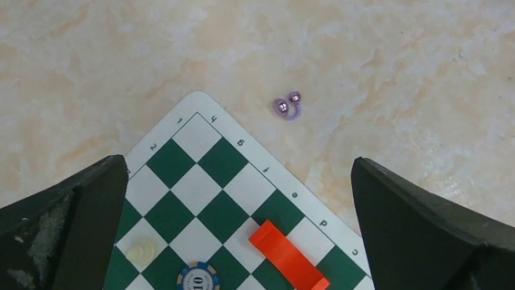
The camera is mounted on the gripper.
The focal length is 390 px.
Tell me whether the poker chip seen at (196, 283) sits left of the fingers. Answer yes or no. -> yes
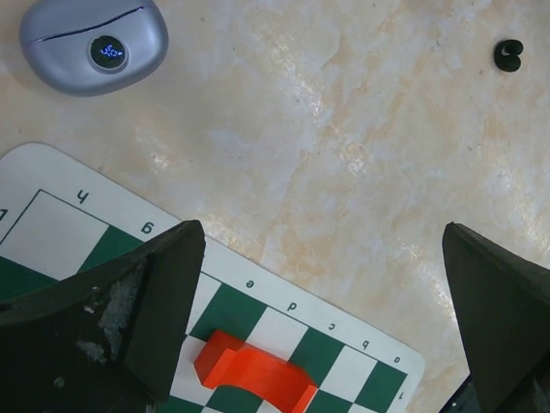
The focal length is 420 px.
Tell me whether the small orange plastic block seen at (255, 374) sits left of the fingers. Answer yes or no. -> yes
